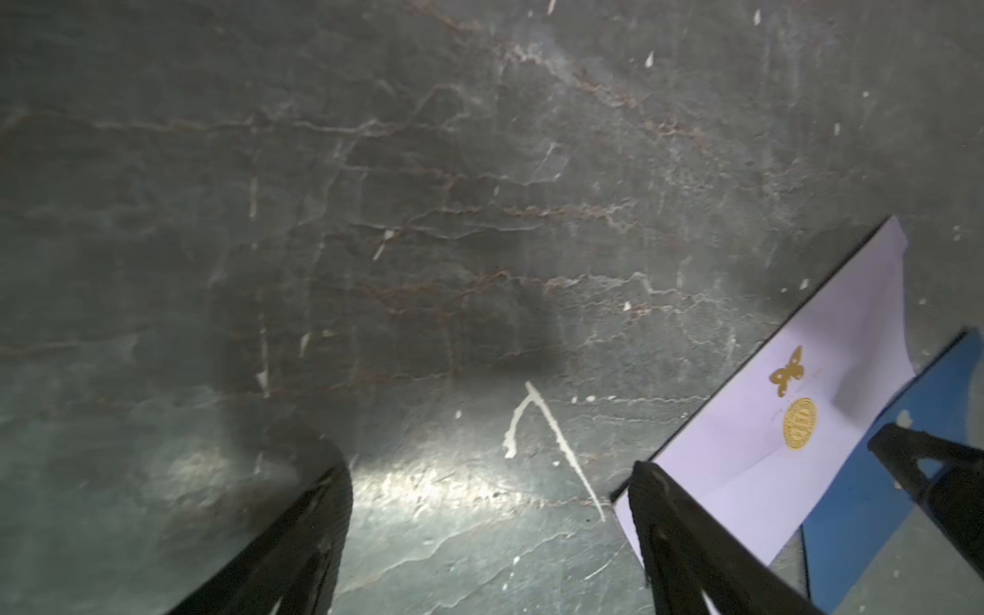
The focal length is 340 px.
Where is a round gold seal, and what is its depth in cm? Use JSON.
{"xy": [801, 415], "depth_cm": 18.4}
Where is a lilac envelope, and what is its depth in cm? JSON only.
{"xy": [756, 481], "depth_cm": 17.7}
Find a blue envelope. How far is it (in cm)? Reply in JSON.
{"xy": [862, 509], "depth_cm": 22.8}
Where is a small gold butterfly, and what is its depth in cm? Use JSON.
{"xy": [794, 370], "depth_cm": 17.6}
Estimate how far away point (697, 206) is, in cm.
13.4
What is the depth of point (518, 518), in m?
0.121
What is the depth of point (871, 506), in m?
0.234
